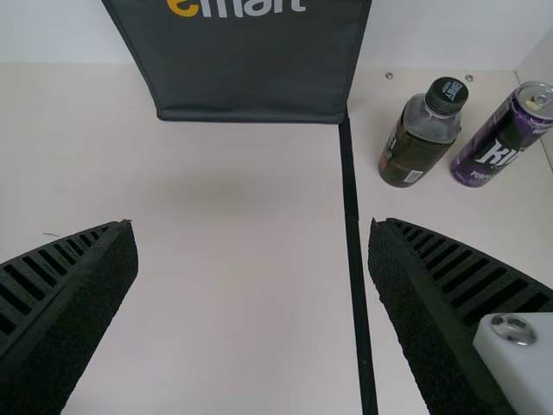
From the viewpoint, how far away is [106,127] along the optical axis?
1.759 feet

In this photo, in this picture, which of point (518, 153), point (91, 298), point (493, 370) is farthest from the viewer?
point (518, 153)

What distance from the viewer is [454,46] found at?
559 millimetres

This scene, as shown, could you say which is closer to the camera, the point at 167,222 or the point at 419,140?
the point at 419,140

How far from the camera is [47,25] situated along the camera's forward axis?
0.532 metres

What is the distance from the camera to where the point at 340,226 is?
469mm

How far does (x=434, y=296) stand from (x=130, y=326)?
1.364 ft

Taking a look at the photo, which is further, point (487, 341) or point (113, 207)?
point (113, 207)

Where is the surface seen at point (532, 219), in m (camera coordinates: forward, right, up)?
(0.477, 0.363, -0.017)

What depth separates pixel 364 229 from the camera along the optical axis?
0.467 m

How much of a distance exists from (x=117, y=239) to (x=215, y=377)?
343mm

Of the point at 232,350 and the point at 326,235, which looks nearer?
the point at 232,350

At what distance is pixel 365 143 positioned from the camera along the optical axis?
20.79 inches

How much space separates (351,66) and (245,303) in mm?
339

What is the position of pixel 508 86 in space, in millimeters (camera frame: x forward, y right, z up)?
(584, 402, 209)

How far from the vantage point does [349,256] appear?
45.1cm

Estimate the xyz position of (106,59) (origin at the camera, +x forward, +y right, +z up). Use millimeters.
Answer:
(589, -299, 259)

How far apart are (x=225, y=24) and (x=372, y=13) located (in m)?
0.252

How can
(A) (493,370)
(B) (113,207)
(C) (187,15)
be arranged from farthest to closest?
(B) (113,207) > (C) (187,15) > (A) (493,370)

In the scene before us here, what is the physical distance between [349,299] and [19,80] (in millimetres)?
645

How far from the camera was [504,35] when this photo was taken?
21.24 inches

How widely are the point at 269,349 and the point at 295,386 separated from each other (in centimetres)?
4.9

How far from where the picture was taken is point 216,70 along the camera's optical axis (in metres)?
0.454
